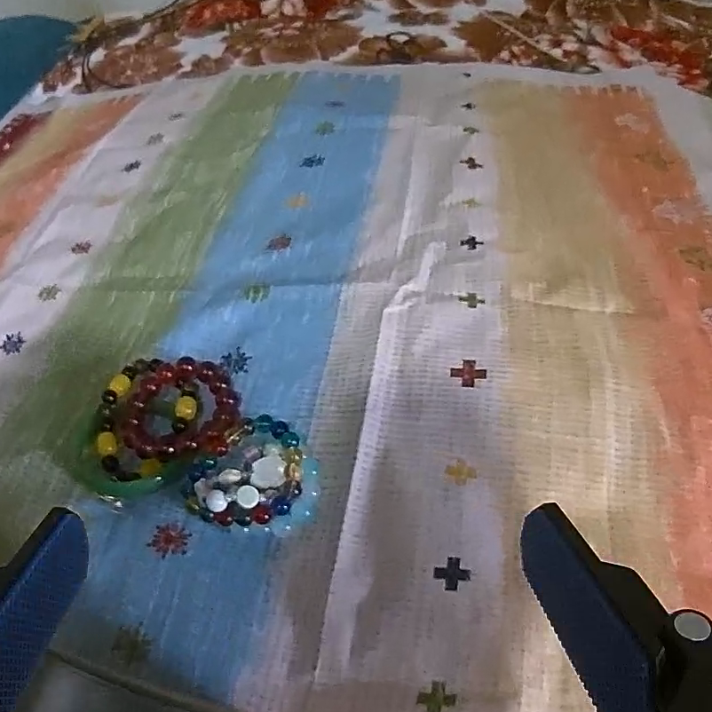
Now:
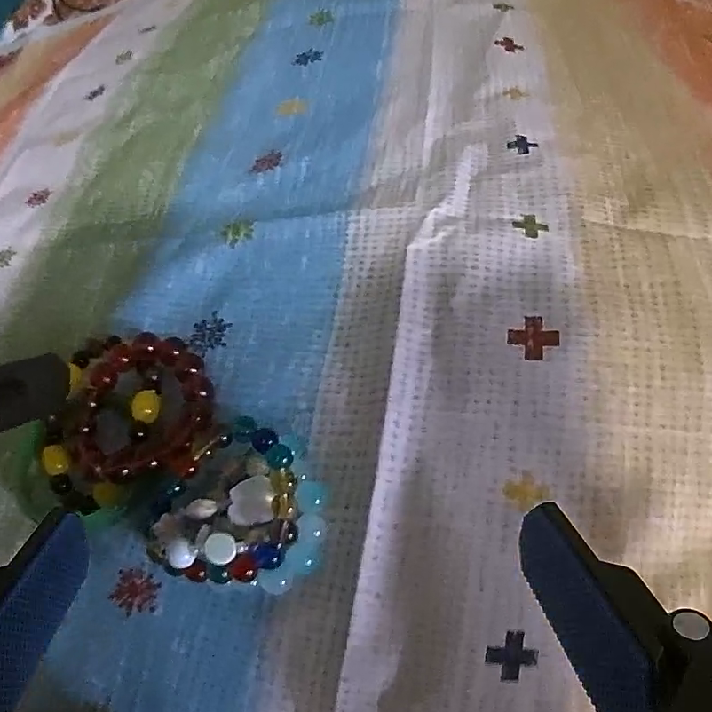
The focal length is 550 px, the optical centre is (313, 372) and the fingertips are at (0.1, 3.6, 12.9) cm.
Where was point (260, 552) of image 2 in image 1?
[274, 503]
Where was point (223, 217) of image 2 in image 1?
[244, 281]
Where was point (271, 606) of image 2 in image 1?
[277, 547]
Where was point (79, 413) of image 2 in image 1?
[129, 410]
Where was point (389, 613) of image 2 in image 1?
[364, 547]
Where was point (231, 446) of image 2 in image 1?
[254, 434]
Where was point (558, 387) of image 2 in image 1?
[484, 405]
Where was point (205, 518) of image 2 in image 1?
[233, 481]
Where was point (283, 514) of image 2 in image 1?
[292, 477]
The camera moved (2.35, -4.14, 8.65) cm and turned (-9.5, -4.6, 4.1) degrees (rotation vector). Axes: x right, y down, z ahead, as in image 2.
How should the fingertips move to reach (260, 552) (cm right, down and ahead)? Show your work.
Same point in image 1: (274, 503)
Lens distortion: small
Without the rotation = (274, 503) rotated by (9.5, 4.6, -4.1) degrees = (325, 410)
Disparity in y = 410 - 552 = -142 px
Pixels from centre = 410 - 372 = 38 px
Depth = (focal length * move down - pixels from centre * move ahead) / disparity = (550 * (-4.14) - 38 * 8.65) / (-142) = (-2277 - 328.7) / (-142) = -2605.7 / (-142) = 18.3 cm
Right of the camera: about -1.8 cm
Down from the camera: about 6.3 cm
Offset = (right, down, depth) - fingertips = (-1.8, 6.3, 18.3) - (0.1, 3.6, 12.9) = (-1.9, 2.7, 5.4) cm
Would closing now pinch that exact spot? no
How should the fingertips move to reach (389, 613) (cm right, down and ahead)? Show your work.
Same point in image 1: (364, 547)
Lens distortion: noticeable, but triangulation still works here
Without the rotation = (364, 547) rotated by (9.5, 4.6, -4.1) degrees = (415, 447)
Disparity in y = 447 - 613 = -166 px
Pixels from centre = 447 - 372 = 75 px
Depth = (focal length * move down - pixels from centre * move ahead) / disparity = (550 * (-4.14) - 75 * 8.65) / (-166) = (-2277 - 648.75) / (-166) = -2925.75 / (-166) = 17.6 cm
Right of the camera: about 2.6 cm
Down from the camera: about 8.4 cm
Offset = (right, down, depth) - fingertips = (2.6, 8.4, 17.6) - (0.1, 3.6, 12.9) = (2.5, 4.8, 4.7) cm
Would closing now pinch that exact spot? no
